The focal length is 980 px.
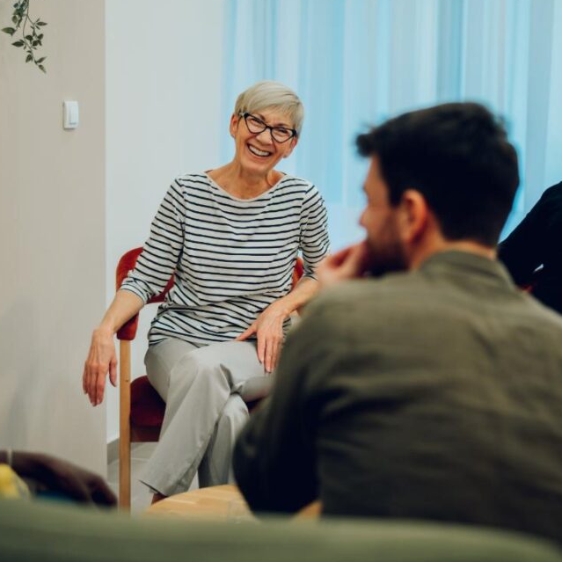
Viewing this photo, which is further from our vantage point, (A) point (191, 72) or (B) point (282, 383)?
(A) point (191, 72)

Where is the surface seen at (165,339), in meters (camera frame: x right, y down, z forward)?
(-0.32, 0.16, 2.70)

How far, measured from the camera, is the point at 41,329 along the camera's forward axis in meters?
2.92

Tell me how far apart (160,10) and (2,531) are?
338 cm

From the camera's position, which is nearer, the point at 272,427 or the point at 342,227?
the point at 272,427

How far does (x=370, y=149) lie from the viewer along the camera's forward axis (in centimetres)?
124

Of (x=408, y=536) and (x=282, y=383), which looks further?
(x=282, y=383)

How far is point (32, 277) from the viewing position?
2836 mm

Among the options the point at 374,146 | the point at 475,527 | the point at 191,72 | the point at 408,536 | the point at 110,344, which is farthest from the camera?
the point at 191,72

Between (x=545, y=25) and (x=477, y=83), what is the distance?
1.06 feet

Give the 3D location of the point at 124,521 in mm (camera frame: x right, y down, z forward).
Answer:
(-103, 159, 650)

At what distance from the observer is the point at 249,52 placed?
4130 millimetres

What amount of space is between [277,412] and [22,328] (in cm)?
184

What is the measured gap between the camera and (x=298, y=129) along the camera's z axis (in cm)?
275

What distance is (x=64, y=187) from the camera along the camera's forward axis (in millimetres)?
2920

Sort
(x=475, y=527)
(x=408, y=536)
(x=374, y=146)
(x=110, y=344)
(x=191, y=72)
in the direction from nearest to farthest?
1. (x=408, y=536)
2. (x=475, y=527)
3. (x=374, y=146)
4. (x=110, y=344)
5. (x=191, y=72)

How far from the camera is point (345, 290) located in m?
1.07

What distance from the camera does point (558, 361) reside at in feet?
3.50

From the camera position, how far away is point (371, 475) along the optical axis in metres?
1.02

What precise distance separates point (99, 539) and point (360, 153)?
0.80 meters

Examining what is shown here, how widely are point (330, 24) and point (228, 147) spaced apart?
26.9 inches

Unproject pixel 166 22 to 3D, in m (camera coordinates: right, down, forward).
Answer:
(-0.45, -1.01, 3.83)

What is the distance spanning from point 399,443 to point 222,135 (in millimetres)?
3350
